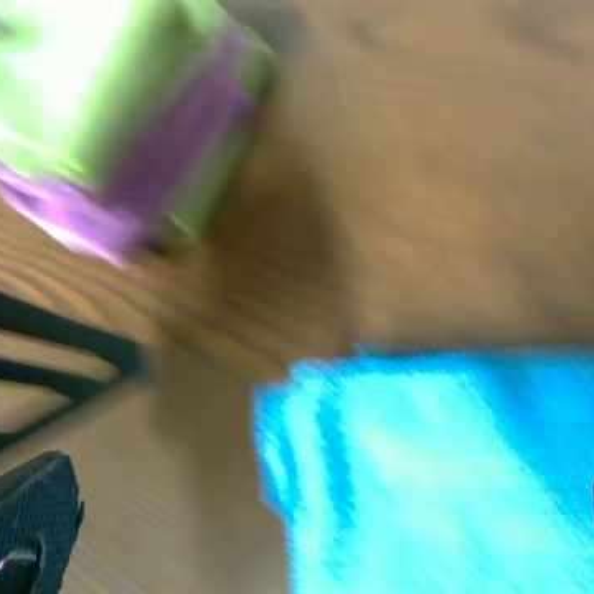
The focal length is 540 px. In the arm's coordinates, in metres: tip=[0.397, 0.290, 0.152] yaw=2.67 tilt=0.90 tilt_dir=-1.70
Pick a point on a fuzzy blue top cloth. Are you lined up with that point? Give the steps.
Fuzzy blue top cloth: at (429, 452)
Where the gripper would land if lowered straight down: (471, 510)
Error right in the picture ~ -0.008 m
Error up in the picture ~ 0.021 m
Picture right, in the arm's axes = (cos(yaw), sin(yaw)) = (cos(2.67), sin(2.67)) = (-0.891, 0.454)
Picture up, in the arm's axes = (-sin(yaw), cos(yaw)) = (-0.454, -0.891)
Move = error right * picture right + error up * picture up = -0.008 * (-0.891, 0.454) + 0.021 * (-0.454, -0.891) = (-0.002, -0.022) m
Target = tip + move = (0.397, 0.290) + (-0.002, -0.022) = (0.395, 0.268) m
Distance to move = sqrt((-0.002)**2 + (-0.022)**2) = 0.022 m
Lined up (within 0.02 m)? 0.022 >= 0.02, so no
